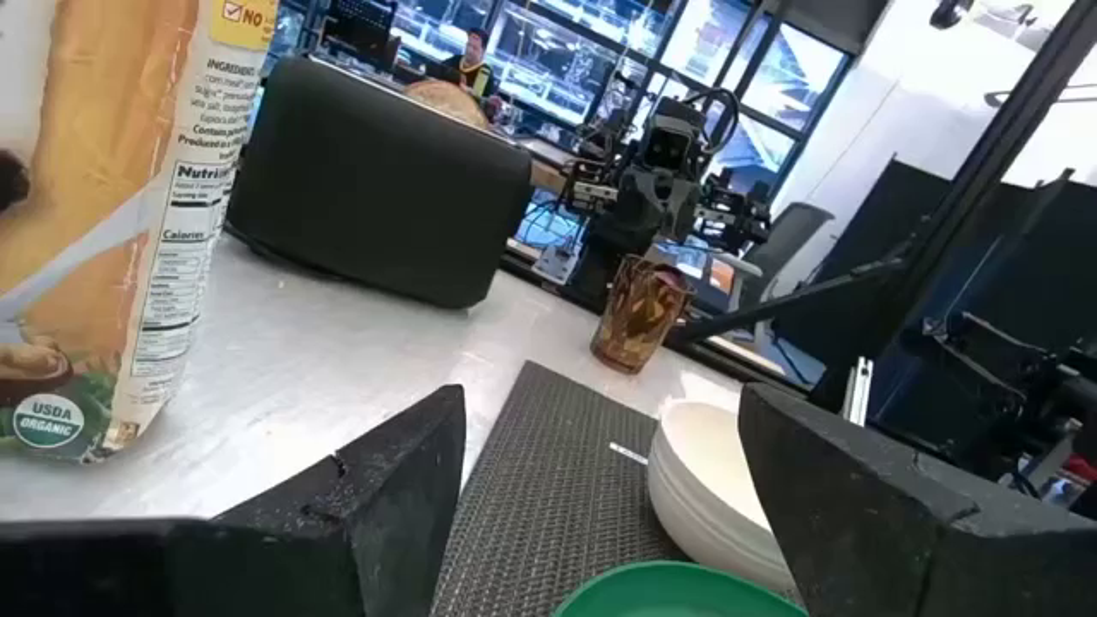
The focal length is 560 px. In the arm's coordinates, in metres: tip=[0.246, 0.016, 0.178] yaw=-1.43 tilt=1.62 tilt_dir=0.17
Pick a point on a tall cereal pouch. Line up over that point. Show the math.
Tall cereal pouch: at (127, 71)
Spot straight below the gripper: below the image
Gap right in the image ≈ -0.193 m
Gap up in the image ≈ 0.129 m
Image right, in the arm's axes = (cos(yaw), sin(yaw)) = (cos(-1.43), sin(-1.43)) = (0.140, -0.990)
Image up, in the arm's axes = (-sin(yaw), cos(yaw)) = (0.990, 0.140)
Move = gap right × image right + gap up × image up = -0.193 × (0.140, -0.990) + 0.129 × (0.990, 0.140) = (0.101, 0.209) m
New position = tip + move = (0.246, 0.016) + (0.101, 0.209) = (0.347, 0.225) m
Length of the move = √(0.101² + 0.209²) = 0.232 m
Already lined up (within 0.02 m)? 0.232 ≥ 0.02, so no
